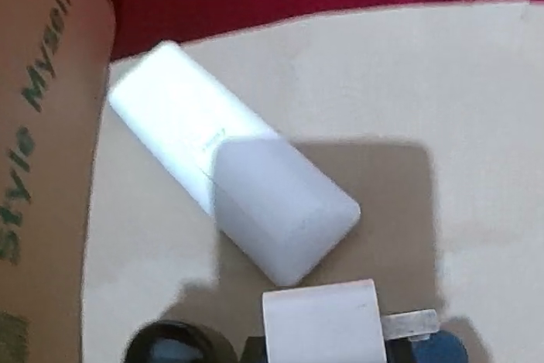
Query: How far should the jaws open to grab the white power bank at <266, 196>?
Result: 4.4 cm
